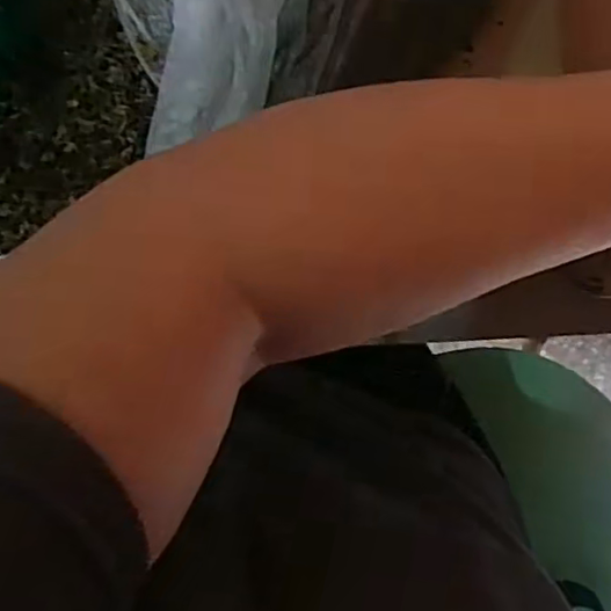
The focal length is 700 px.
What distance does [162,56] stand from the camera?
32.9 cm

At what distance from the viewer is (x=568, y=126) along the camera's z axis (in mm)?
193

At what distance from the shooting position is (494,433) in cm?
50.9

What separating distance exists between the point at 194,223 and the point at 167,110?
16.2cm

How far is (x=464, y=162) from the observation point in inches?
7.49

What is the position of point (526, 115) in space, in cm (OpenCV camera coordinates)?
(6.6, -5.6, 19.2)

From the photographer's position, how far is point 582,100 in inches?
7.59

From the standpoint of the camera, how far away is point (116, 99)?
0.343m

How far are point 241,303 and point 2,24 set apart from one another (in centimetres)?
28.0

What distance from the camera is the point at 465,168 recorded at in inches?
7.49

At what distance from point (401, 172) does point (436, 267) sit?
1.18 inches

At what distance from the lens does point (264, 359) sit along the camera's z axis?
0.222m

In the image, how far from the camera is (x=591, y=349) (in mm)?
863

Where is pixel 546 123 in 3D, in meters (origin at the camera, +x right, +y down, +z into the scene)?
(0.072, -0.054, 0.193)

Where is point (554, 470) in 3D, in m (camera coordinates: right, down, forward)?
(0.178, 0.112, 0.491)
